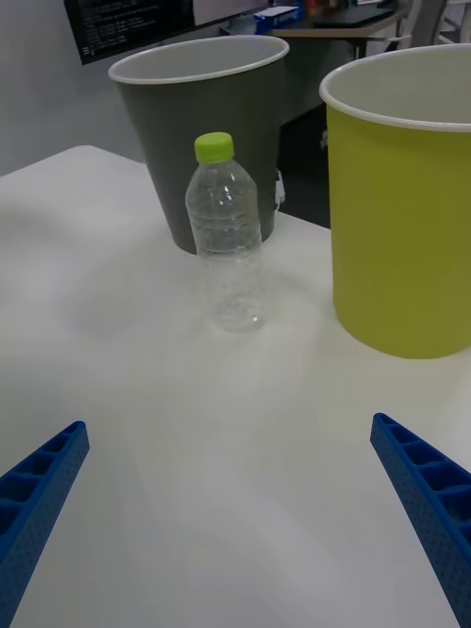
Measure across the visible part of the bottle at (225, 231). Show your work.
Real size ≈ 6.1 cm
Opposite edges: (194, 234), (259, 228)
Apparent size = √((259 − 194)² + (234 − 228)²) = 65 px
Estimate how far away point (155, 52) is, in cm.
50.0
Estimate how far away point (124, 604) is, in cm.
26.0
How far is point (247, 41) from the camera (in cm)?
49.4
